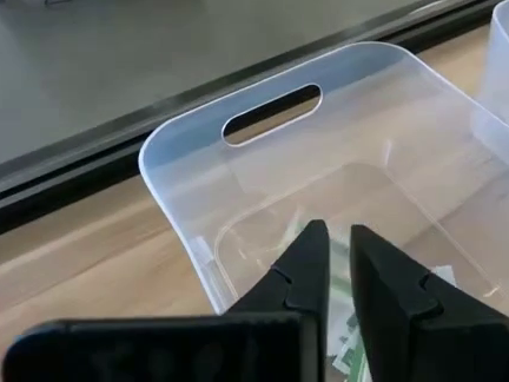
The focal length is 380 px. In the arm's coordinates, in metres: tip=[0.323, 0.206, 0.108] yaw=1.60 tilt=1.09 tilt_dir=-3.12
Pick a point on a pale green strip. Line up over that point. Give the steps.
Pale green strip: at (338, 335)
Where the gripper would land: (327, 351)
Error right in the image ≈ 0.005 m
Error up in the image ≈ 0.004 m
Image right, in the arm's axes = (cos(yaw), sin(yaw)) = (cos(1.60), sin(1.60)) = (-0.029, 1.000)
Image up, in the arm's axes = (-sin(yaw), cos(yaw)) = (-1.000, -0.029)
Move = error right * image right + error up * image up = 0.005 * (-0.029, 1.000) + 0.004 * (-1.000, -0.029) = (-0.004, 0.005) m
Goal = tip + move = (0.323, 0.206) + (-0.004, 0.005) = (0.319, 0.211) m
Distance to move = sqrt((-0.004)^2 + 0.005^2) = 0.006 m
Lined up before the move (within 0.02 m)? 0.006 < 0.02, so yes
